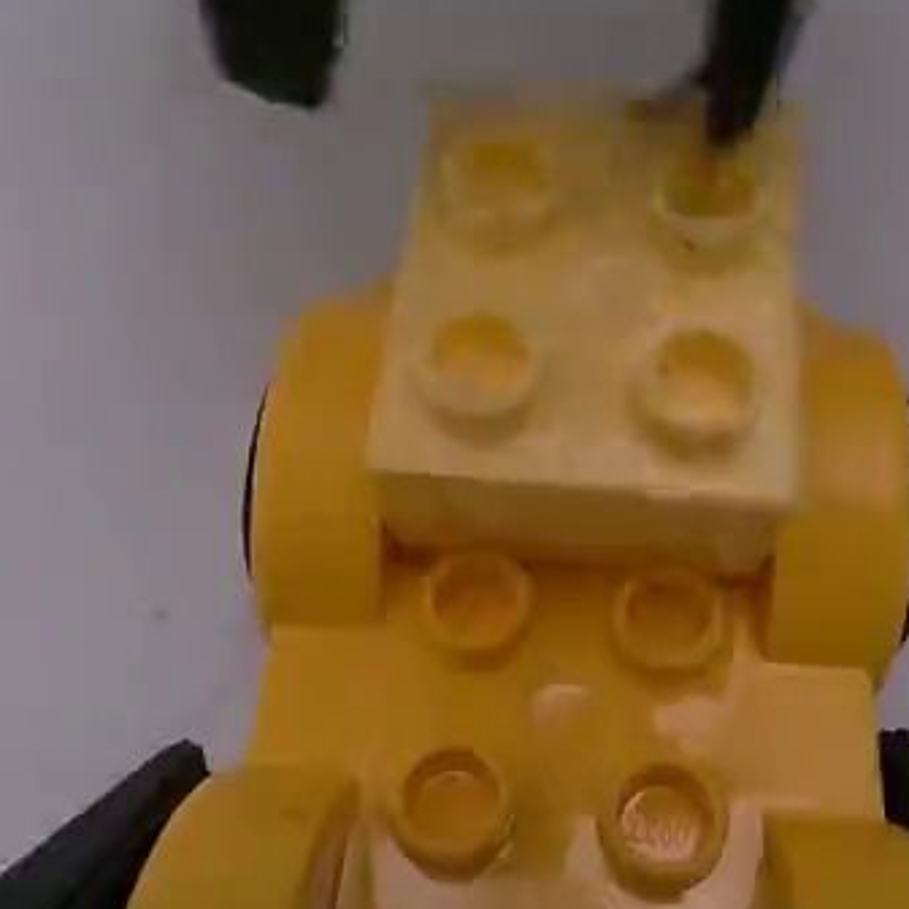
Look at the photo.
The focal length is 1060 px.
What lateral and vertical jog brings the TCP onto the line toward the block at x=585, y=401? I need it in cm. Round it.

right: 0 and up: 4

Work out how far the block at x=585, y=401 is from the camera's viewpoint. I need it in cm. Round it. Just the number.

8

